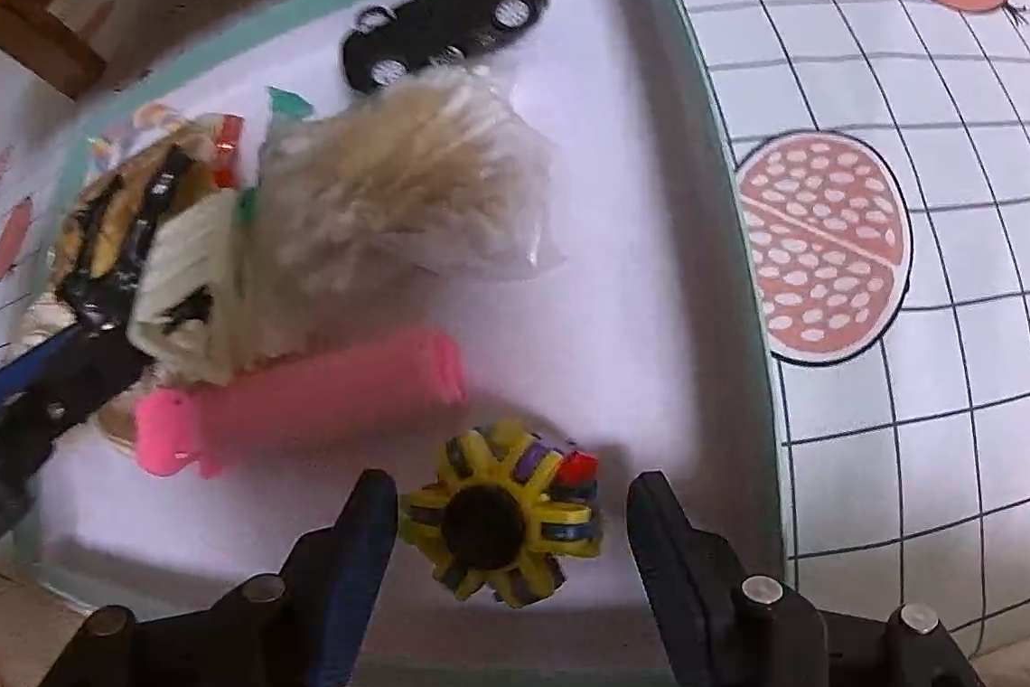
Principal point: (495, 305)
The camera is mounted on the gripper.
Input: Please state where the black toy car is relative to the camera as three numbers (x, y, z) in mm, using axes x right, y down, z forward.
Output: [-3, -102, 150]
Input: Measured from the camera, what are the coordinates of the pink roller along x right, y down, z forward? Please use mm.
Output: [-25, 11, 130]
